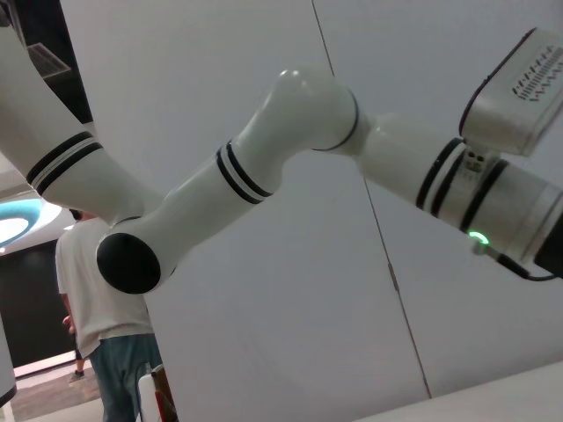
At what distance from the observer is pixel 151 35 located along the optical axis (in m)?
0.88

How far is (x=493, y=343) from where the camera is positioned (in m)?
0.83

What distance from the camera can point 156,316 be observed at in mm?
886

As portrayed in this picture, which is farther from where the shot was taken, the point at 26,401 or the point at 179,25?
the point at 26,401

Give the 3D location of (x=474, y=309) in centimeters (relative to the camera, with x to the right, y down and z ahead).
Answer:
(29.1, 15.2, 83.7)

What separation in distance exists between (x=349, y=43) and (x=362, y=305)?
16.45 inches

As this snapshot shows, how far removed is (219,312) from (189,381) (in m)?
0.12

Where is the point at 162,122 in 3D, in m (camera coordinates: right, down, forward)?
(-0.206, -0.148, 0.877)

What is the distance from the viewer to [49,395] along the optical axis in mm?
4302

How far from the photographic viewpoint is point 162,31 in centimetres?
87.5

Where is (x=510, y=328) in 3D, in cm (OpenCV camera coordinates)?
(34.5, 17.9, 83.1)

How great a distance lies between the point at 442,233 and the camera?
0.84m

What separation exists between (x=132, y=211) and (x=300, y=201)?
15.14 inches

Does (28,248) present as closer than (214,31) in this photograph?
No

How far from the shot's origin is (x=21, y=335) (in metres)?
4.91

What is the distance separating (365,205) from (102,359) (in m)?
2.65

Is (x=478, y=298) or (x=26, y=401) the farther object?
(x=26, y=401)

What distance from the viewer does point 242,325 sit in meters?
0.87

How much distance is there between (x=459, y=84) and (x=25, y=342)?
5051 millimetres

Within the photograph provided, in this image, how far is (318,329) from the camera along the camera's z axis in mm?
861

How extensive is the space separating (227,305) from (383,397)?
0.29 metres
